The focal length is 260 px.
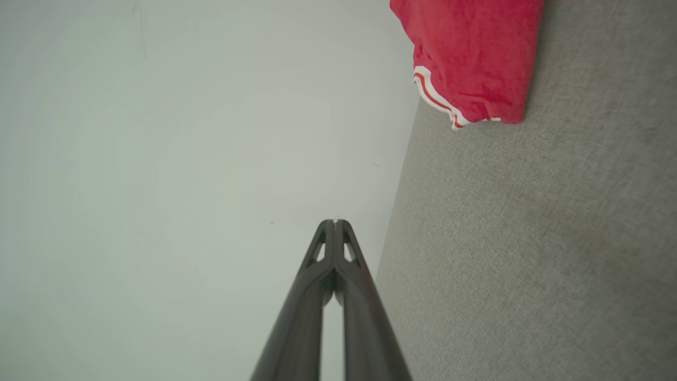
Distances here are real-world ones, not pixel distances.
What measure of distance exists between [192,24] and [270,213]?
327 mm

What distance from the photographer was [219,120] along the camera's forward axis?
42.5cm

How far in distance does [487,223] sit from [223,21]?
1.479 feet

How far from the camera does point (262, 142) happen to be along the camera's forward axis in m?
0.431

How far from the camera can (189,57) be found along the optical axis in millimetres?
406

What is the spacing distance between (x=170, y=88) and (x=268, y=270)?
1.208 feet

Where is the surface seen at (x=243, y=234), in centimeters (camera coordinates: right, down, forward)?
(-17.6, 8.2, 48.5)

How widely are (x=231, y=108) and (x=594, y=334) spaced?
0.465 meters

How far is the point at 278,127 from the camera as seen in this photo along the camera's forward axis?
42.5cm

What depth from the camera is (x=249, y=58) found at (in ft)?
1.331

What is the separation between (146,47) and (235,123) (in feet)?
0.592

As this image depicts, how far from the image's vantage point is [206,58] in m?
0.406

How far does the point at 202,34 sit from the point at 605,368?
54.3 cm

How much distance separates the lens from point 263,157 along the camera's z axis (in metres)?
0.440

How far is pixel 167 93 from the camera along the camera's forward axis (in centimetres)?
42.3

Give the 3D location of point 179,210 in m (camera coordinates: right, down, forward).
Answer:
(-0.294, 0.037, 0.478)

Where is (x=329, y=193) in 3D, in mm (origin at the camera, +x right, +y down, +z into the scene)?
(-15, 5, 475)

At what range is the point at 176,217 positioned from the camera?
0.483m
